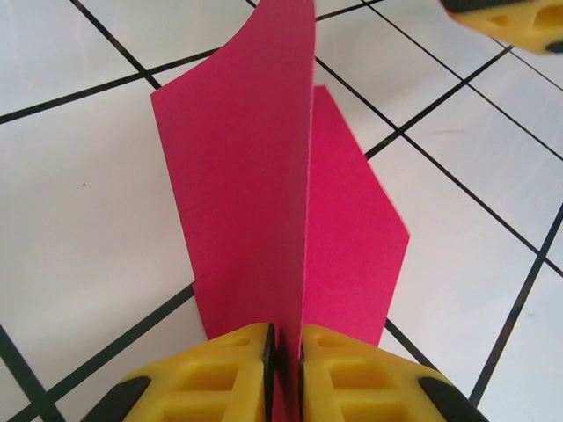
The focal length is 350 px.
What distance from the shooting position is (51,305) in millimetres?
107

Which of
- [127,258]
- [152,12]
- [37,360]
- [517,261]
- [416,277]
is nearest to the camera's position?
[37,360]

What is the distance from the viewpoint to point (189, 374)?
0.230 ft

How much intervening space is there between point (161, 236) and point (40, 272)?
0.04 meters

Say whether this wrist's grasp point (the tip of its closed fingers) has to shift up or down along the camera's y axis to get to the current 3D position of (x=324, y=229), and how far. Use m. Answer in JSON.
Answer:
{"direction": "up", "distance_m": 0.027}

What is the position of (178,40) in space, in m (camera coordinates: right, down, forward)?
(-0.056, -0.094, 0.189)

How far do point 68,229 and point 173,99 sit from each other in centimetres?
7.3

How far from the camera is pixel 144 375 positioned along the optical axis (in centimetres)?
6.6

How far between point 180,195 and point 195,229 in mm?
17

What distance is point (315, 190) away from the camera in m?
0.16

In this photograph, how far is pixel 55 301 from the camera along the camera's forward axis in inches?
4.25

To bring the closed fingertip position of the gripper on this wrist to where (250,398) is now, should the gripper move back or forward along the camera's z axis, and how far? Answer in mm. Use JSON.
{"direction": "back", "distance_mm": 35}

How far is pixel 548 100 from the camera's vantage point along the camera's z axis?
0.28m

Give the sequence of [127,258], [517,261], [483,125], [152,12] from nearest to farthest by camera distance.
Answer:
[127,258] → [517,261] → [152,12] → [483,125]

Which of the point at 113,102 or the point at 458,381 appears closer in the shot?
the point at 458,381

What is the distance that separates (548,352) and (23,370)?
19.8cm

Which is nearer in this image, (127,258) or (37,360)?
(37,360)

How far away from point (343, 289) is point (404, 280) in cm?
3.1

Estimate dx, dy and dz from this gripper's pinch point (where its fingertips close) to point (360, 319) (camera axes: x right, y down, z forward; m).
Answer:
(0.030, 0.007, 0.040)

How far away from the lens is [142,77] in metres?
0.17

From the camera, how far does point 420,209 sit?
0.571 ft

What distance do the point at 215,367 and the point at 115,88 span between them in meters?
0.14

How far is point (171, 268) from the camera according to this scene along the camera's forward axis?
124mm

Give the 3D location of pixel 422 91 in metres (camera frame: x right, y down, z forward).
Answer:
(0.096, -0.081, 0.232)

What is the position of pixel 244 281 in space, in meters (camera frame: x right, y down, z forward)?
(-0.012, 0.023, 0.119)

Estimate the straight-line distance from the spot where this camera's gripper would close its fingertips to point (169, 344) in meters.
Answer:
0.04

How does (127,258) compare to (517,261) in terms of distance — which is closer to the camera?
(127,258)
